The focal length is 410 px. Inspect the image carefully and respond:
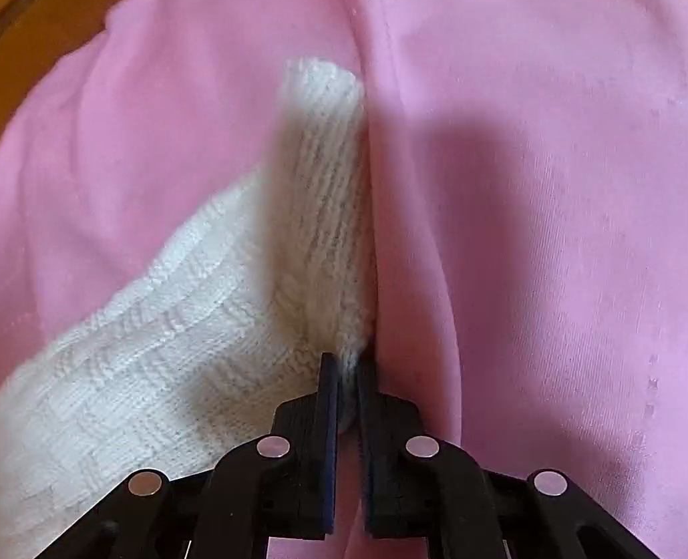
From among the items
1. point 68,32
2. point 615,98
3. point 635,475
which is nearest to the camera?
point 635,475

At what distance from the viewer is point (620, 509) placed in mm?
83

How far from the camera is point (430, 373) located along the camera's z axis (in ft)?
0.336

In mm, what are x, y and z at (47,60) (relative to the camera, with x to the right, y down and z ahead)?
(-256, -186, 245)

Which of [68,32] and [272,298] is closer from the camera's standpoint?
[272,298]

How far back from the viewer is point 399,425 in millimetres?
87

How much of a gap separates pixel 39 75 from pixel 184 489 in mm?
362

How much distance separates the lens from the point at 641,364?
94mm

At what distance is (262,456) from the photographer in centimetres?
7.2

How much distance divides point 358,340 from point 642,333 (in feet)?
0.280

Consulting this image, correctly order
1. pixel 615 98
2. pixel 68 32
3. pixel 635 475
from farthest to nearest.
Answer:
pixel 68 32
pixel 615 98
pixel 635 475

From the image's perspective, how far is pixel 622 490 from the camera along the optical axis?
8.5 cm

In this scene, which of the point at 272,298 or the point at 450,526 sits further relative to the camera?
the point at 272,298

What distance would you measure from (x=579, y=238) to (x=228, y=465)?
0.360ft

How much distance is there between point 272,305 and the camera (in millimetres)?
131

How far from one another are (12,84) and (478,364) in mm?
391

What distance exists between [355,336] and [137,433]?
0.086 m

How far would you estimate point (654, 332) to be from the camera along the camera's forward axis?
9.5 centimetres

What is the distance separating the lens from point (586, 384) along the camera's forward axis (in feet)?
0.322

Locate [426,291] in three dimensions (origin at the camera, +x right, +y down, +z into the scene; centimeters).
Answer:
(2.2, 0.3, 10.7)

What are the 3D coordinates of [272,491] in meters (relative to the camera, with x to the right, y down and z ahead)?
(-0.013, 0.040, 0.069)

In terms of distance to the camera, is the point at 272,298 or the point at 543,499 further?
the point at 272,298
